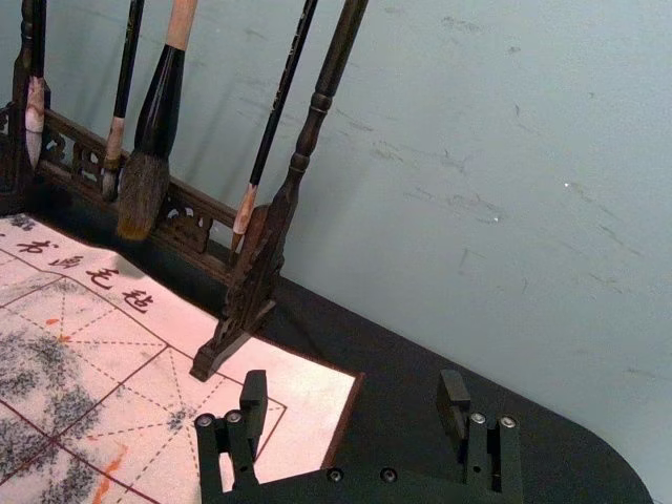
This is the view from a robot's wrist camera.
> What's the length of the vector from pixel x=270, y=445 to pixel x=186, y=484? (Unit: cm)
5.6 cm
> Out of pixel x=224, y=219 and pixel x=49, y=22, which one is the farther away?
pixel x=49, y=22
> From where the camera stands, is pixel x=186, y=484 or pixel x=372, y=110 closer?
pixel x=186, y=484
